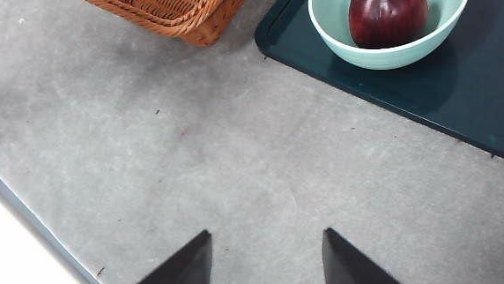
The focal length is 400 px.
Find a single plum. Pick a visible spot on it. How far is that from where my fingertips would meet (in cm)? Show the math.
Where the fingertips would meet: at (268, 242), depth ≈ 12.3 cm
Single plum: at (388, 9), depth ≈ 30.4 cm
Forward = object depth − fingertip depth = 30.4 − 12.3 = 18.1 cm
Right of the fingertips ≈ 9.3 cm
Down from the fingertips ≈ -13.5 cm
Total distance = √(forward² + right² + down²) = √(18.1² + 9.3² + (-13.5)²) = 24.4 cm
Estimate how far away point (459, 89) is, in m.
0.315
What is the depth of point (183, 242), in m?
0.334
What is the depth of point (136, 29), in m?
0.468
